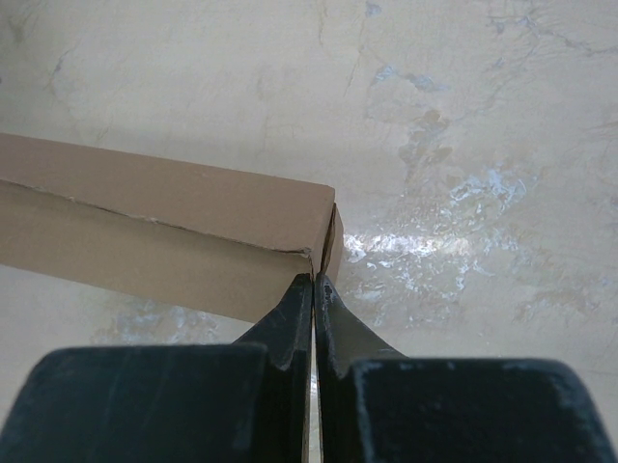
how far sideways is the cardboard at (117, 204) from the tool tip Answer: Best guess: 8.9 cm to the left.
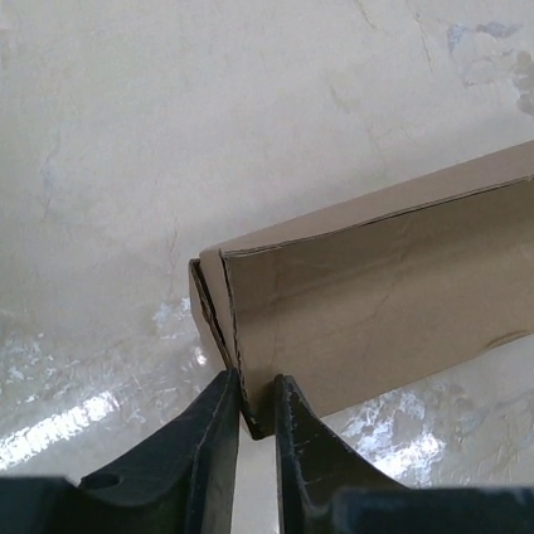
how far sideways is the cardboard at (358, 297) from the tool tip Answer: Best guess: 3.2 cm to the right.
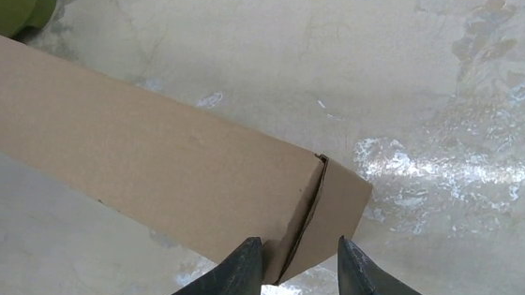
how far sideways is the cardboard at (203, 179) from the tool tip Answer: Best guess: 4.3 cm to the left.
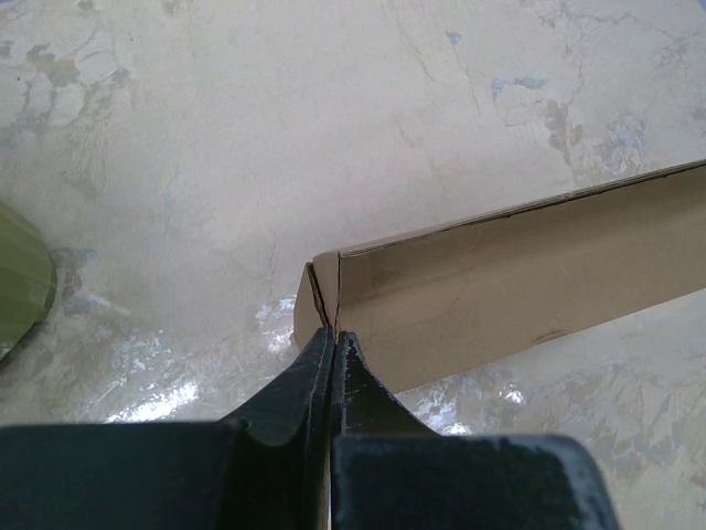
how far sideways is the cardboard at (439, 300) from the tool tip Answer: Best guess: 4.3 cm to the right.
